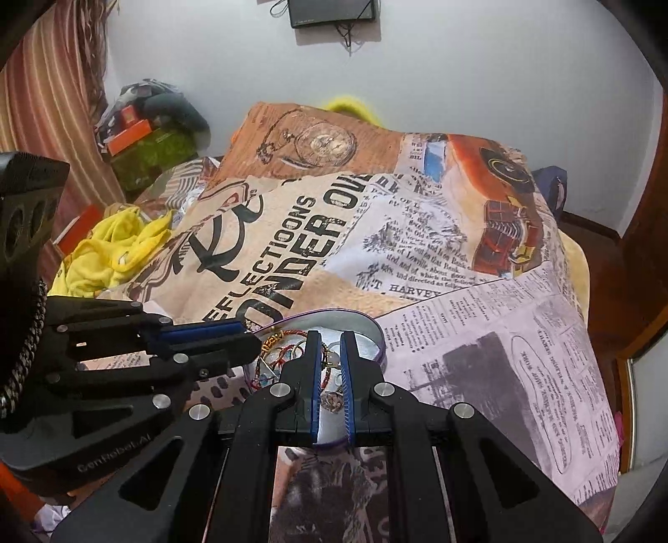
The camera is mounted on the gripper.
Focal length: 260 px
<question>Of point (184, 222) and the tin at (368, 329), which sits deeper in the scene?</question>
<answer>It's point (184, 222).</answer>
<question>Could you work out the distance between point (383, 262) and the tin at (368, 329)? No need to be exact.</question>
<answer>I'd say 9 cm.</answer>
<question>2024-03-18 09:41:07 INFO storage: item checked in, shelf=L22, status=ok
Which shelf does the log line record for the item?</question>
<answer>The log line records shelf L22.</answer>
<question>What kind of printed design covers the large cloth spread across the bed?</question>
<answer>It has a vintage newspaper-style print with lettering and pictures.</answer>
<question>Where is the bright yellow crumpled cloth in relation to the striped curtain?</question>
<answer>The yellow cloth is to the right of the striped curtain, on the left side of the bed.</answer>
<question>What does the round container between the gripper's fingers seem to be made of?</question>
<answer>It seems to be made of metal.</answer>
